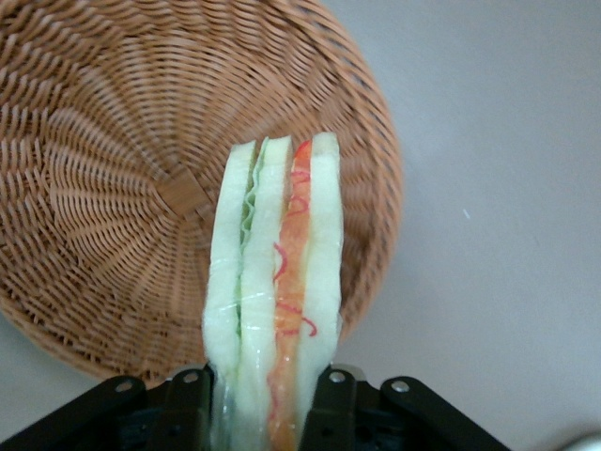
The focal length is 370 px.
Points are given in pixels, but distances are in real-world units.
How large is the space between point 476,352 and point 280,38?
11.46 inches

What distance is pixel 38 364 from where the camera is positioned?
0.33 m

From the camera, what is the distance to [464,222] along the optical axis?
0.28 m

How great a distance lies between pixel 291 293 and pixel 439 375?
0.835 ft

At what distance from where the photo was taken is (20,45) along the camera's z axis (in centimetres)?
22.2

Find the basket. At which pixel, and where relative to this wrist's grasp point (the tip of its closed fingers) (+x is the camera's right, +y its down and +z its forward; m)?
(113,168), offset (-0.127, -0.098, 0.102)

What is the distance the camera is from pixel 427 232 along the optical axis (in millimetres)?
285

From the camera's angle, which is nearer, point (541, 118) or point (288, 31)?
point (288, 31)

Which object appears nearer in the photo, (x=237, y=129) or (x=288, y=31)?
(x=288, y=31)

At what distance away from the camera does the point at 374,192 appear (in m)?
0.23

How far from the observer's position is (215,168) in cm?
26.5

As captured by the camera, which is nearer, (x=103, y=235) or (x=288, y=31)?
(x=288, y=31)

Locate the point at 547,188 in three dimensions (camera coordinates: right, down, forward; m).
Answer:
(0.186, -0.032, 0.274)

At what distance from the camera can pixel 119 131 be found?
10.20 inches

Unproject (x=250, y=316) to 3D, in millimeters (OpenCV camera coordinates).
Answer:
(-18, 29, 123)

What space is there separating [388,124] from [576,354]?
0.884 ft

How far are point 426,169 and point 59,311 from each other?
0.29 m

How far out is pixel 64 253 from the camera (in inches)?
11.24
